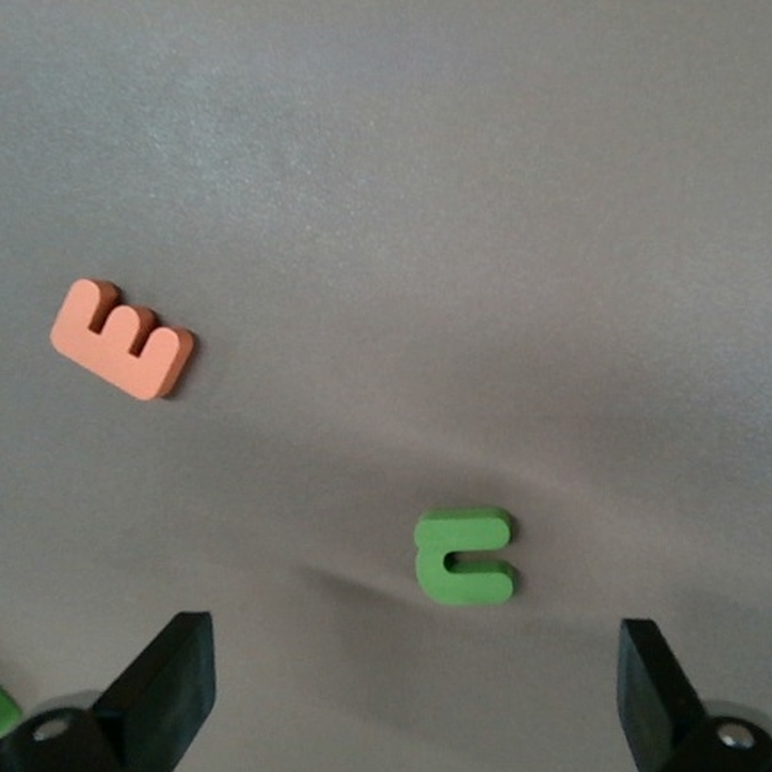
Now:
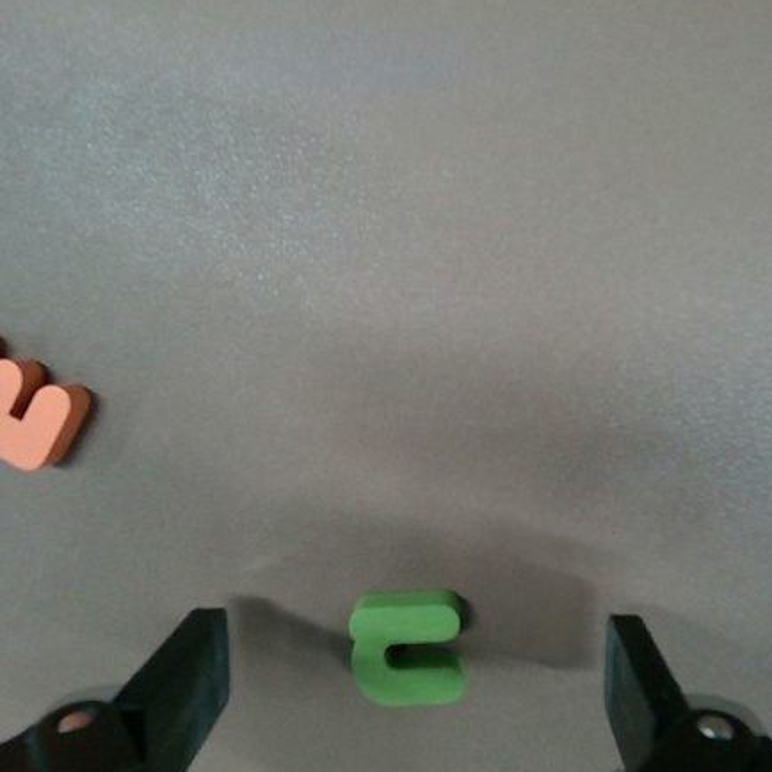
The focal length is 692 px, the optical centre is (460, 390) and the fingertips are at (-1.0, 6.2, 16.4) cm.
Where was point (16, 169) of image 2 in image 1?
[131, 143]
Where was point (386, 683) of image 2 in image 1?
[446, 585]
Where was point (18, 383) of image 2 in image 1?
[136, 326]
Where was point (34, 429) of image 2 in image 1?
[149, 365]
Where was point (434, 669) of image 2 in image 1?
[487, 574]
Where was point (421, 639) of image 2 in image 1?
[475, 547]
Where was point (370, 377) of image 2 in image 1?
[421, 340]
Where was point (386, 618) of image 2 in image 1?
[445, 528]
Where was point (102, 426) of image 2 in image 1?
[203, 364]
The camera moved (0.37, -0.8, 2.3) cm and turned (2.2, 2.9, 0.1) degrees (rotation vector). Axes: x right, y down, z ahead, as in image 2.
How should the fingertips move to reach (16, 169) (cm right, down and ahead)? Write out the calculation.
Match in image 1: (131, 143)
Lens distortion: small
Without the rotation = (131, 143) rotated by (-2.2, -2.9, -0.1) degrees = (91, 167)
Shift in x = 91 - 16 = 75 px
Pixels from centre = 91 - 460 = -369 px
Depth = (focal length * move right - pixels from centre * move ahead) / shift = (692 * 0.37 - (-369) * 2.3) / 75 = (256.04 - (-848.7)) / 75 = 1104.74 / 75 = 14.7 cm
Right of the camera ~ -9.6 cm
Down from the camera ~ -4.7 cm
Offset = (right, down, depth) - fingertips = (-9.6, -4.7, 14.7) - (-1.0, 6.2, 16.4) = (-8.6, -10.9, -1.7) cm
If I closed now, would that point be between the fingertips? no
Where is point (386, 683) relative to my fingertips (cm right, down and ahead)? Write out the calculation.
Match in image 1: (446, 585)
Lens distortion: small
Without the rotation = (446, 585) rotated by (-2.2, -2.9, -0.1) degrees = (411, 615)
Shift in y = 615 - 683 = -68 px
Pixels from centre = 615 - 390 = 225 px
Depth = (focal length * move down - pixels from centre * move ahead) / shift = (692 * (-0.8) - 225 * 2.3) / (-68) = (-553.6 - 517.5) / (-68) = -1071.1 / (-68) = 15.8 cm
Right of the camera = (x - centre x) * depth / focal length = (386 - 460) * 15.8 / 692 = -1.7 cm
Down from the camera = (y - centre y) * depth / focal length = (683 - 390) * 15.8 / 692 = 6.7 cm
Offset = (right, down, depth) - fingertips = (-1.7, 6.7, 15.8) - (-1.0, 6.2, 16.4) = (-0.7, 0.5, -0.6) cm
If I closed now, would that point be between the fingertips? yes
